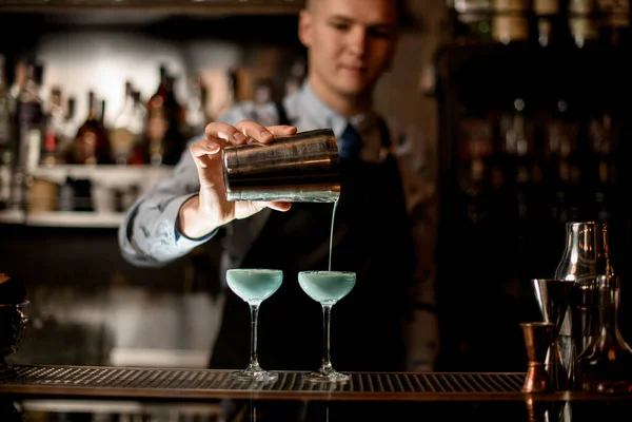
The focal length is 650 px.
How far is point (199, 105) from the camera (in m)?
2.770
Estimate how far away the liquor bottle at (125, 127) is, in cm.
270.7
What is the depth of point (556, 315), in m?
1.104
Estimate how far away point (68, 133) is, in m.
2.773
